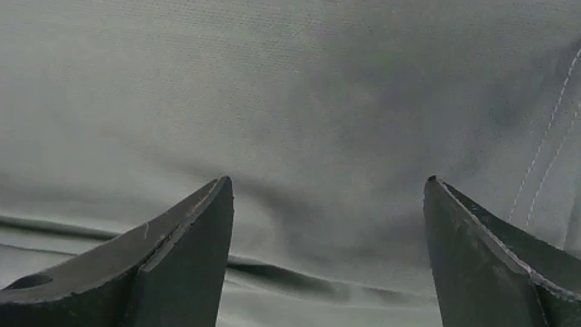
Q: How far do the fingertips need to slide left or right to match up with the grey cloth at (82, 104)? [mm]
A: left 105
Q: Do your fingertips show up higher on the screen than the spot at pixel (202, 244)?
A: yes
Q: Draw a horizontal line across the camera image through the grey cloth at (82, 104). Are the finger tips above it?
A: no
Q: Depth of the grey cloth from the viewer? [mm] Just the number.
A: 210
